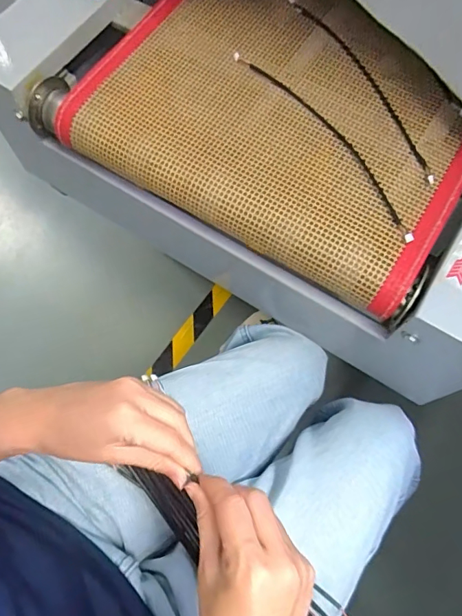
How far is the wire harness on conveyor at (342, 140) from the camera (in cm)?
45.9
